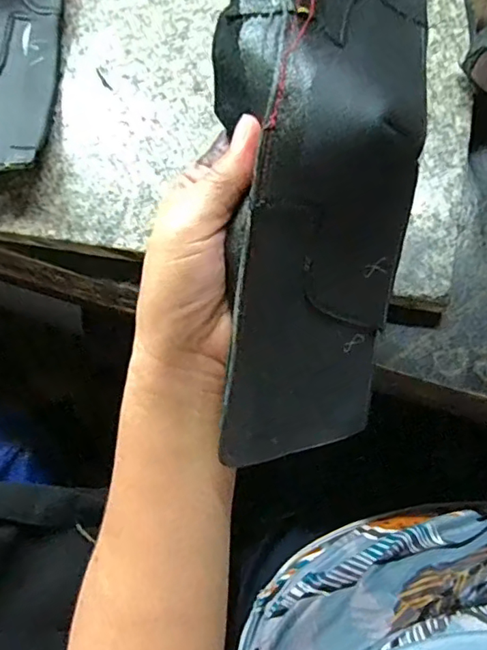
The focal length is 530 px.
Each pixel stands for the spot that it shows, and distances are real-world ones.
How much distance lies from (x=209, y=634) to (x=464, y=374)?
20.2cm

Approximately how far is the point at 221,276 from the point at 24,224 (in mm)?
159

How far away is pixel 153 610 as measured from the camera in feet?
0.84

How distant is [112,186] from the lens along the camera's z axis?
0.33m

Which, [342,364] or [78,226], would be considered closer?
[342,364]

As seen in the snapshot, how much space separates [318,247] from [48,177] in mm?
193

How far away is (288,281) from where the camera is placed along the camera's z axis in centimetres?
23.6

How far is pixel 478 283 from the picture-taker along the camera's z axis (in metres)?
0.31

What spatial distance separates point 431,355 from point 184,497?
6.37 inches

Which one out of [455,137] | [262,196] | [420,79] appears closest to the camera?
[262,196]

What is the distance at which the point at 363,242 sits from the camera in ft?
0.81

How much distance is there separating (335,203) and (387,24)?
3.82 inches

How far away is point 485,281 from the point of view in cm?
31.0

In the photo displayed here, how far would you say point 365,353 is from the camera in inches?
10.39

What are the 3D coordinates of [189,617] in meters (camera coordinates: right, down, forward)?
(-0.026, 0.149, 0.262)

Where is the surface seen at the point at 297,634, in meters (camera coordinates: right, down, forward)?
(0.038, 0.211, 0.346)

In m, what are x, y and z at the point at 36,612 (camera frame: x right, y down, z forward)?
(-0.143, 0.202, 0.370)

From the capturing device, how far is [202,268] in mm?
231

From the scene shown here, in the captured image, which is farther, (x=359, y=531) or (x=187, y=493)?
(x=359, y=531)

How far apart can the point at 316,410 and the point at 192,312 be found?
0.261 feet

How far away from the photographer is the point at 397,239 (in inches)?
10.05

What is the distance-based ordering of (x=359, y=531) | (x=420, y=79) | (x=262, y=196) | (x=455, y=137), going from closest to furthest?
(x=262, y=196)
(x=420, y=79)
(x=455, y=137)
(x=359, y=531)

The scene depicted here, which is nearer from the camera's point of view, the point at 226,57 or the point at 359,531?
the point at 226,57
